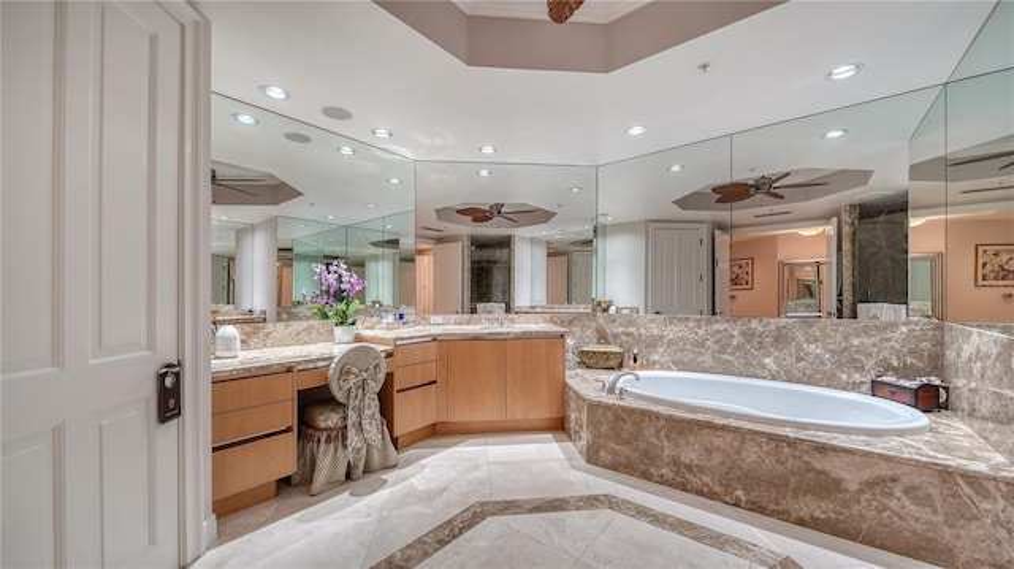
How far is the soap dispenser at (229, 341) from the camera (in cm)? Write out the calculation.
Edge pixels: (227, 324), (227, 357)
Actual span ≈ 20.2 cm
Span in the image = 357 - 324 = 33 px
Focal length ≈ 380 px
Distance from the camera = focal length * actual span / span in the image = 380 * 20.2 / 33 = 232.6 cm
